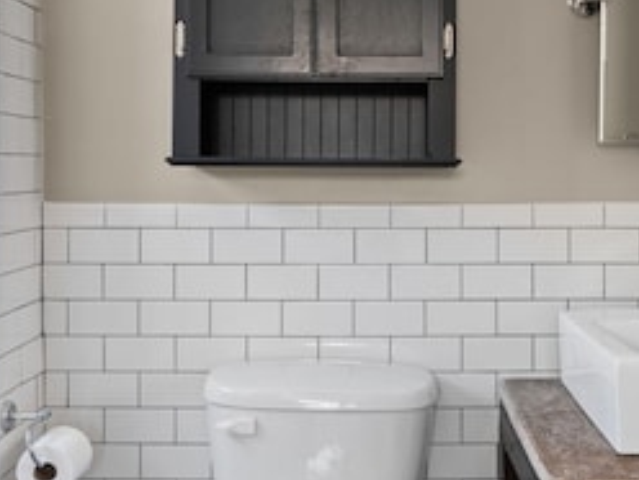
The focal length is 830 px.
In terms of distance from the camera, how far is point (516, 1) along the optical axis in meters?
1.87

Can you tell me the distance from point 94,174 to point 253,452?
2.45 feet

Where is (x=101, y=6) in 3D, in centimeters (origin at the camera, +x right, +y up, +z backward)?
(-51, 55, -195)

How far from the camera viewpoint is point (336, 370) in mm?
1822

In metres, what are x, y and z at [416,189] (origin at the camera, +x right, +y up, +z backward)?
(0.23, 0.12, -1.92)

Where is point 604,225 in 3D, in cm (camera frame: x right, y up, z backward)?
(67, 3, -189)

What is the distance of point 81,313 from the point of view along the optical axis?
6.54 ft

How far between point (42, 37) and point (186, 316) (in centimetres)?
73

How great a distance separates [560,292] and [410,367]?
392 millimetres

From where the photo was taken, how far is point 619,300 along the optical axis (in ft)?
6.22

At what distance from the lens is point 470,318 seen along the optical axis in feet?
6.31

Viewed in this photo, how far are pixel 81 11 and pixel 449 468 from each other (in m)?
1.37

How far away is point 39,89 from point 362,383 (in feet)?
3.30

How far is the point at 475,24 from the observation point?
1884mm

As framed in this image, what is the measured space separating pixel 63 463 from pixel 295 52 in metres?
1.00

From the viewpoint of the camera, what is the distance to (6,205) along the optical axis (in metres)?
1.81

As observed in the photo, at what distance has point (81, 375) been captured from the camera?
2002 mm

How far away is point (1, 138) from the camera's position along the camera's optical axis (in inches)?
69.8
